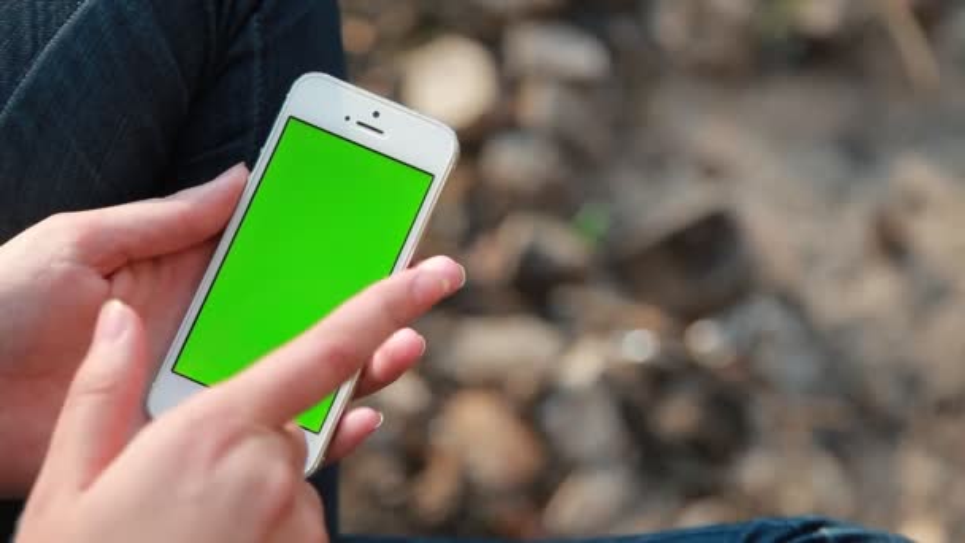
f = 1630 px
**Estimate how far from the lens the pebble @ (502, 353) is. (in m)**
About 0.796 m

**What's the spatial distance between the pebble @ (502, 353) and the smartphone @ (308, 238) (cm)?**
About 22.8 cm

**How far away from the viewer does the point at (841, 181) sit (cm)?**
About 86.3 cm

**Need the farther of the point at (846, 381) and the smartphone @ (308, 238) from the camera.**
The point at (846, 381)

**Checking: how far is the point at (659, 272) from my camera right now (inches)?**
About 33.1 in

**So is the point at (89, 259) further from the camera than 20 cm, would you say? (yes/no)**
Yes

